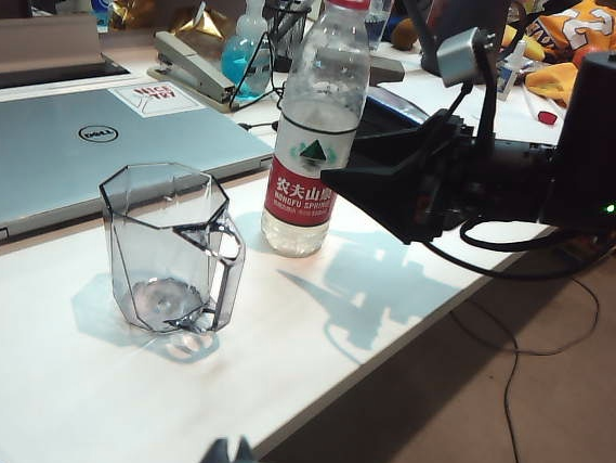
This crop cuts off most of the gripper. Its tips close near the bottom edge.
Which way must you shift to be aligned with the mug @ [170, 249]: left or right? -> Left.
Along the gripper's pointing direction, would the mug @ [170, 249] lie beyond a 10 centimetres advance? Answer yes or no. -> Yes.
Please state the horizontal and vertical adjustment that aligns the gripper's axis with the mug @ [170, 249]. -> Left by 6.0 centimetres; down by 6.1 centimetres.
